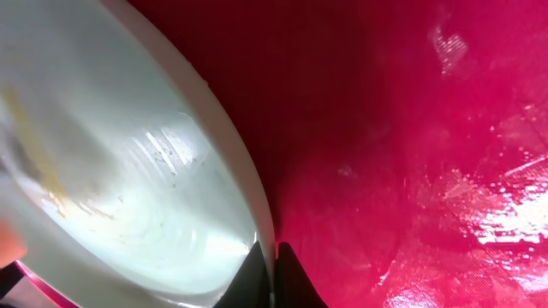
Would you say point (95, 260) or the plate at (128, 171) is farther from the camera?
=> point (95, 260)
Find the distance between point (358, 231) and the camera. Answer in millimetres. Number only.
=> 92
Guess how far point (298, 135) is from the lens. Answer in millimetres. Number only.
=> 83
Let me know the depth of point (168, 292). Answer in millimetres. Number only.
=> 157
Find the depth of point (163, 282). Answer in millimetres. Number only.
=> 157
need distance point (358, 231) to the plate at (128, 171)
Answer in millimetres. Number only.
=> 96
